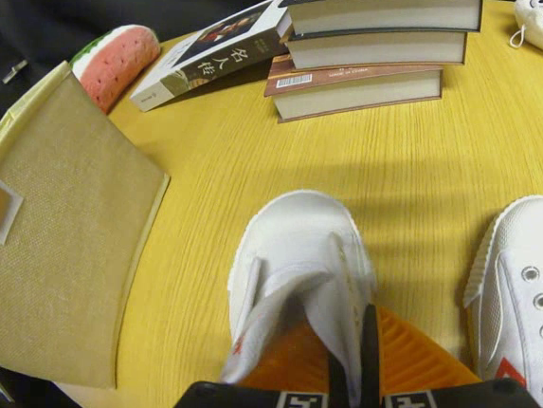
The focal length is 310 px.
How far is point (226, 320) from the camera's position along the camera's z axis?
21.8 centimetres

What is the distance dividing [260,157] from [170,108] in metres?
0.215

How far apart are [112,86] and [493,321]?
0.618m

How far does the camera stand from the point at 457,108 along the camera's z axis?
22.9 cm

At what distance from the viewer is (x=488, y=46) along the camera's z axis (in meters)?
0.256

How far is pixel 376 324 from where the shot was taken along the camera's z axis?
0.116 metres

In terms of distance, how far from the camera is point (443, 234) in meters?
0.182

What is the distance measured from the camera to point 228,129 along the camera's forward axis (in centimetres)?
33.1

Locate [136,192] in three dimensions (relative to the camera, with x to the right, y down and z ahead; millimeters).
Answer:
(-133, -11, 285)

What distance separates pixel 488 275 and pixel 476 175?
0.103 m

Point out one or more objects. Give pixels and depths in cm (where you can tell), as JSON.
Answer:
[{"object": "table", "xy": [425, 148], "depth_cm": 22.2}, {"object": "watermelon toy", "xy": [117, 63], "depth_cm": 46.3}, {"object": "box", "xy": [45, 243]}]

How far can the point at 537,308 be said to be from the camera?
9.6 centimetres

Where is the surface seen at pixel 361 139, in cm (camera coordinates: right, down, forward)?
(7.5, -6.3, 25.2)

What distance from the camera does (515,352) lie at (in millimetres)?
91

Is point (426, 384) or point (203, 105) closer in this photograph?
point (426, 384)

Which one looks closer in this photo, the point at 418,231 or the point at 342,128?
the point at 418,231

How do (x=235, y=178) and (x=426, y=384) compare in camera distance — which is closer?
(x=426, y=384)

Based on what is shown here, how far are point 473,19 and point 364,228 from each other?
0.213m
